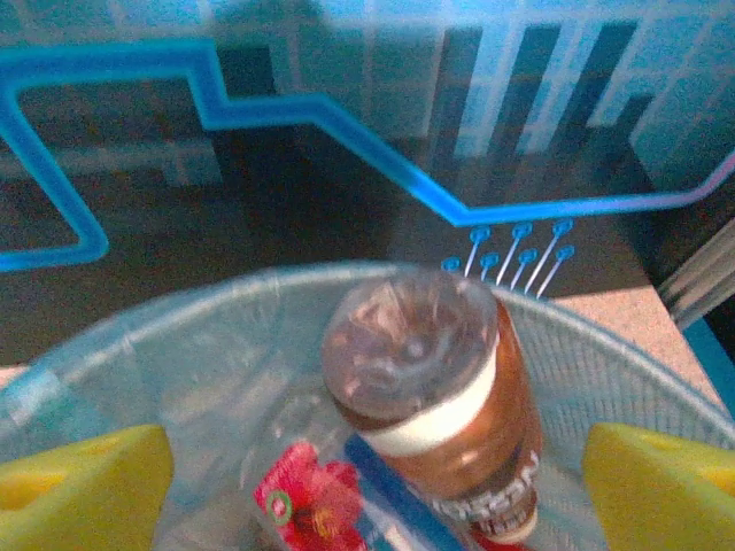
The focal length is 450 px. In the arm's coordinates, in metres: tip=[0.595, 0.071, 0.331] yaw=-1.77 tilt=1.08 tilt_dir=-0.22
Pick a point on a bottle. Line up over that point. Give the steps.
Bottle: at (430, 429)
Where the gripper would land: (363, 512)
Error right in the picture: about 0.014 m
Error up in the picture: about 0.009 m
Picture right, in the arm's axes = (cos(yaw), sin(yaw)) = (cos(-1.77), sin(-1.77)) = (-0.198, -0.980)
Picture up, in the arm's axes = (-sin(yaw), cos(yaw)) = (0.980, -0.198)
Move = error right * picture right + error up * picture up = 0.014 * (-0.198, -0.980) + 0.009 * (0.980, -0.198) = (0.006, -0.016) m
Goal = tip + move = (0.595, 0.071) + (0.006, -0.016) = (0.601, 0.055) m
Length of the move = sqrt(0.006^2 + (-0.016)^2) = 0.017 m
Already lined up (within 0.02 m)? 0.017 < 0.02, so yes
